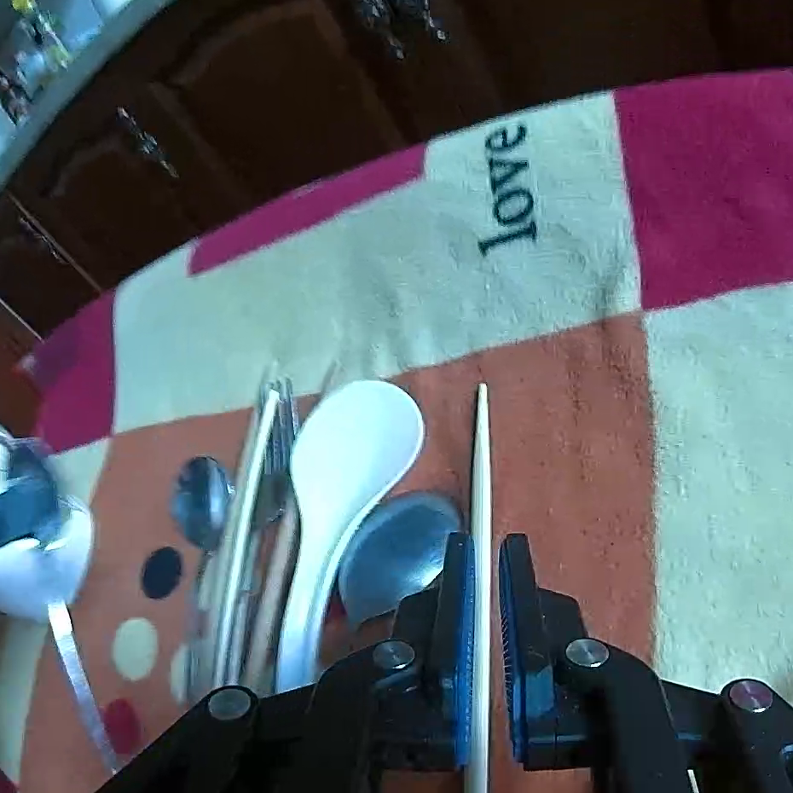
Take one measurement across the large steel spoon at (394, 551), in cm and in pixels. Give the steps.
Actual span ≈ 4.8 cm
Edges: (338, 593), (455, 506)
Apparent span = √((455 − 338)² + (593 − 506)²) = 146 px
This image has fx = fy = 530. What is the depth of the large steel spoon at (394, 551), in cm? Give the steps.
Distance from the camera = focal length × actual span / apparent span = 530 × 4.8 / 146 = 17.4 cm
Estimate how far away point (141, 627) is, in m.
0.200
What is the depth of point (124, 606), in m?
0.212
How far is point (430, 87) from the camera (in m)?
0.528
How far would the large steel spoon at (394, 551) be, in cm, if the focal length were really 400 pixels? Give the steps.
Distance from the camera = focal length × actual span / apparent span = 400 × 4.8 / 146 = 13.2 cm
